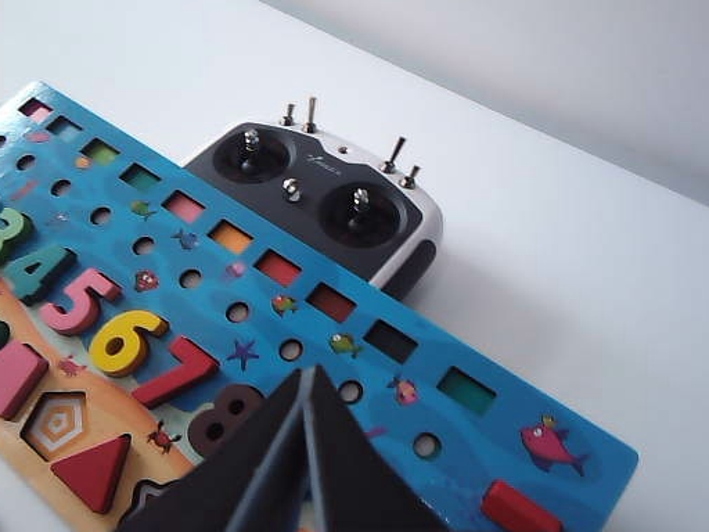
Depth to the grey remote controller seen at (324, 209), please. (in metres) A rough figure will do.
About 0.38m.
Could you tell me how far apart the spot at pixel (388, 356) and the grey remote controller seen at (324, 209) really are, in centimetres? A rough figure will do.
Around 11cm.
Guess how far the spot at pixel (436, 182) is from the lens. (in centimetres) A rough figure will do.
50cm, roughly.
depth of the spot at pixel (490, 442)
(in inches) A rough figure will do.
11in.
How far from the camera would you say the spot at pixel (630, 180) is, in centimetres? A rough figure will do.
I'd say 51cm.
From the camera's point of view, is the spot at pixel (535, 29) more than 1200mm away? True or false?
false
